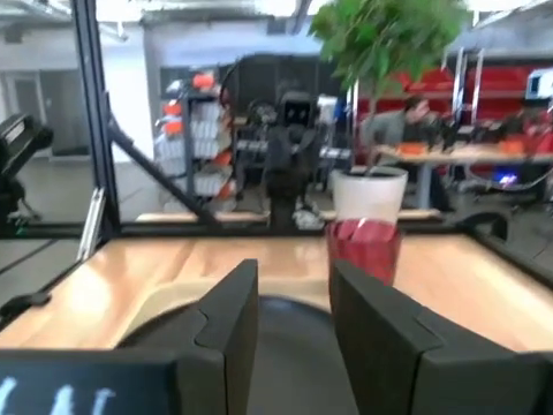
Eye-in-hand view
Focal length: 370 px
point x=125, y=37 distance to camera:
161.7 inches.
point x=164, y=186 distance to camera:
29.4 inches.
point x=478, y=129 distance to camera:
109.7 inches.
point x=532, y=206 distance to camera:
130.6 inches.
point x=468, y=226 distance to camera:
29.7 inches.
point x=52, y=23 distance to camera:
163.4 inches.
